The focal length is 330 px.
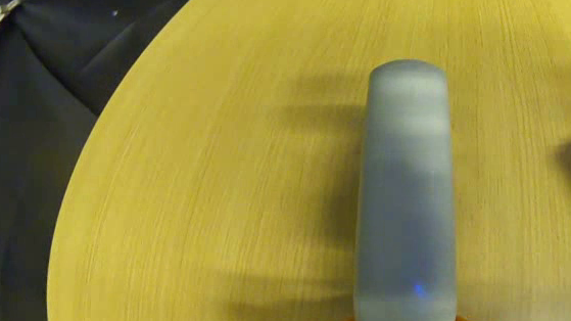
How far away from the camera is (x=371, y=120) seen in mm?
128

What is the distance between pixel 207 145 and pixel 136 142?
95mm

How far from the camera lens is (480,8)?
0.816 ft

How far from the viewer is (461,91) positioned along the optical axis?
21.0 cm

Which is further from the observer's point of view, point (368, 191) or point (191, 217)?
point (191, 217)

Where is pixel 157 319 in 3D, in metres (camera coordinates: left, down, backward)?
(0.107, 0.127, -0.206)

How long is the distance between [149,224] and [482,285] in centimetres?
24.2

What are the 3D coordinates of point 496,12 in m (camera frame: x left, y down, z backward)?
(-0.191, -0.171, -0.240)

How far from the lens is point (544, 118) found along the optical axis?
0.177 meters

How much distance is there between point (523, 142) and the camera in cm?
17.5

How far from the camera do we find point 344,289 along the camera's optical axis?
0.172 metres

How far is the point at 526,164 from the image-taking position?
0.551 feet

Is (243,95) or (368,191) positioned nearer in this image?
(368,191)

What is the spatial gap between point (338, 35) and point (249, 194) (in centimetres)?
17.9

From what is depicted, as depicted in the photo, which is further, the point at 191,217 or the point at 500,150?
the point at 191,217

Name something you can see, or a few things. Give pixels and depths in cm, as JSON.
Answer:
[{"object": "wooden desktop", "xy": [207, 203], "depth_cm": 23.3}, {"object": "broom", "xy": [405, 203], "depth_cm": 10.5}]

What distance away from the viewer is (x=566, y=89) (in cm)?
18.0

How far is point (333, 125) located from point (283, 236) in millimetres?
94
